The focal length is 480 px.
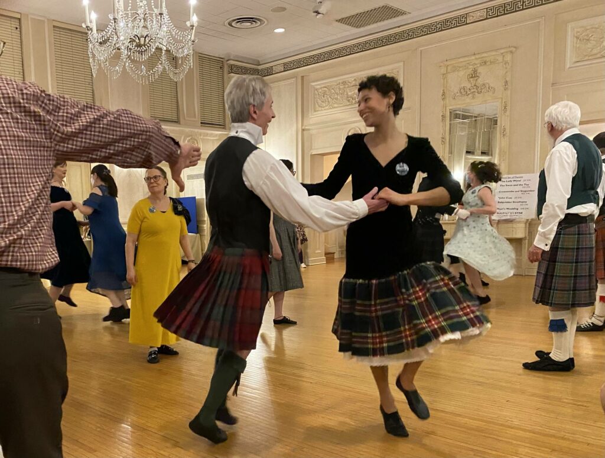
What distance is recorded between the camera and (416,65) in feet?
25.4

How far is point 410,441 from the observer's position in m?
2.00

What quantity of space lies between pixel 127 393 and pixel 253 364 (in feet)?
2.62

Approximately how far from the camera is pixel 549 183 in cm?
265

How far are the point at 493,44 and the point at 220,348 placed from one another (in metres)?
6.79

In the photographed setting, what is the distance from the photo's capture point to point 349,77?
863cm

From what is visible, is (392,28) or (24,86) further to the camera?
(392,28)

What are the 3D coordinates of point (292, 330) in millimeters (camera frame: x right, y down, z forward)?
(-82, 852, 4027)

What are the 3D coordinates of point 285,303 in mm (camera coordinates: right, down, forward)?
(-190, 816, 5230)

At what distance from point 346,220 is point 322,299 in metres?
3.72

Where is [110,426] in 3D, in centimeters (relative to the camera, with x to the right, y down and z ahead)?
(-89, 92, 223)

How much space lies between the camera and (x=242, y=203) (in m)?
1.80

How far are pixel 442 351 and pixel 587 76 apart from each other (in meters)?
4.89

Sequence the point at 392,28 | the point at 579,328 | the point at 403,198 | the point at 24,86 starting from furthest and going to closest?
the point at 392,28, the point at 579,328, the point at 403,198, the point at 24,86

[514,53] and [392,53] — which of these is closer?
[514,53]

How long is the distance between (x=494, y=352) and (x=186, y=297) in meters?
2.27

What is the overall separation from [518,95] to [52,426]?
716 centimetres

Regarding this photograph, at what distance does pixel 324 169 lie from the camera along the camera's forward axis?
1037 centimetres

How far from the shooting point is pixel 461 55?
287 inches

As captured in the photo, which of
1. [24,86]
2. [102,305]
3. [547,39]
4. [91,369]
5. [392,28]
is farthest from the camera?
[392,28]

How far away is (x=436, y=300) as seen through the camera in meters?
1.80

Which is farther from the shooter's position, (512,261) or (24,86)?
(512,261)

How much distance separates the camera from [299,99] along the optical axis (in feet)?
30.8
